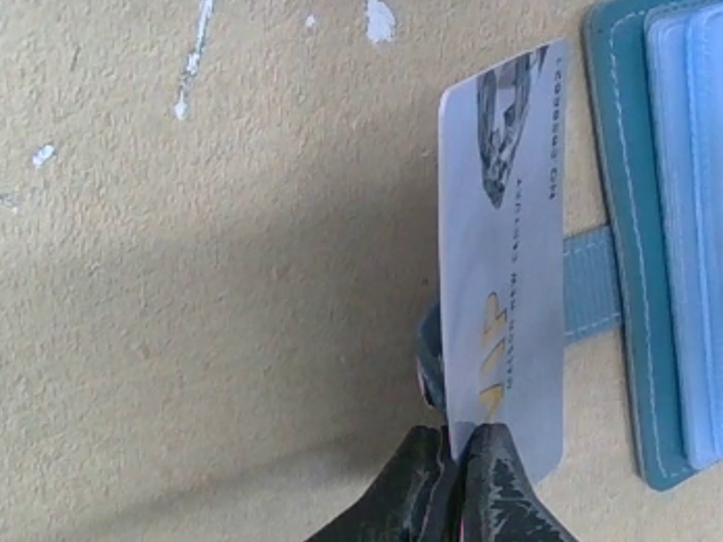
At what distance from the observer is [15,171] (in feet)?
0.439

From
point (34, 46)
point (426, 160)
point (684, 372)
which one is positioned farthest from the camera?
point (684, 372)

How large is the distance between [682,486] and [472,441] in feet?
0.290

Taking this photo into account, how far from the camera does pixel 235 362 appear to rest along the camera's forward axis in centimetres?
15.1

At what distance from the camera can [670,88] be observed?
0.506 ft

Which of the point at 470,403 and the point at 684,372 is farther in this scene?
the point at 684,372

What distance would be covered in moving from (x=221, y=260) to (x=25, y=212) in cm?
2.8

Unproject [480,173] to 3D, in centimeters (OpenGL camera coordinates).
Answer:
(1.7, 1.3, -12.2)

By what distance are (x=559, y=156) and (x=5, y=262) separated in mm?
88

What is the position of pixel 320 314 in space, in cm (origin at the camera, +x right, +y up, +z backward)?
(-0.6, -0.7, -15.4)

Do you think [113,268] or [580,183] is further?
[580,183]

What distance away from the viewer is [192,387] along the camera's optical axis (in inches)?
5.92

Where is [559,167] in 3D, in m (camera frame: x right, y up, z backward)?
(0.035, 0.018, -0.155)

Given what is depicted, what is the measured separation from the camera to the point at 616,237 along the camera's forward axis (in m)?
0.168

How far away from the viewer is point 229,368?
0.151m

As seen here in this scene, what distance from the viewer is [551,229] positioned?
0.503 ft

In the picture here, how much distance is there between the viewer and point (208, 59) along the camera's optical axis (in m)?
0.137

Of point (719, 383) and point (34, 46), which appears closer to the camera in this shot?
point (34, 46)

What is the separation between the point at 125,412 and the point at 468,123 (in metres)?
0.072

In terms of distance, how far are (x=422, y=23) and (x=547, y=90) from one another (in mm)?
23

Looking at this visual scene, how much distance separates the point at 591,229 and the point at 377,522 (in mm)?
87

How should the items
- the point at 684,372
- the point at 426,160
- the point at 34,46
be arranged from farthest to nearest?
the point at 684,372, the point at 426,160, the point at 34,46

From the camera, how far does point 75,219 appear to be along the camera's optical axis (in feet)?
0.452
